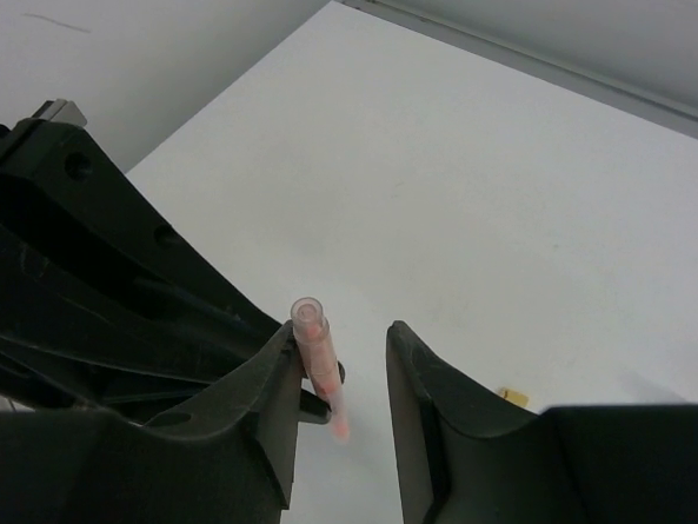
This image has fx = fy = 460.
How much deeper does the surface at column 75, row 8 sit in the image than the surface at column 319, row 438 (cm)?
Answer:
~18.3 cm.
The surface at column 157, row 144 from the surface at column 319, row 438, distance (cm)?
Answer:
~58.8 cm.
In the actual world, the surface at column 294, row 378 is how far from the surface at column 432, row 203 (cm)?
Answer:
~39.9 cm.
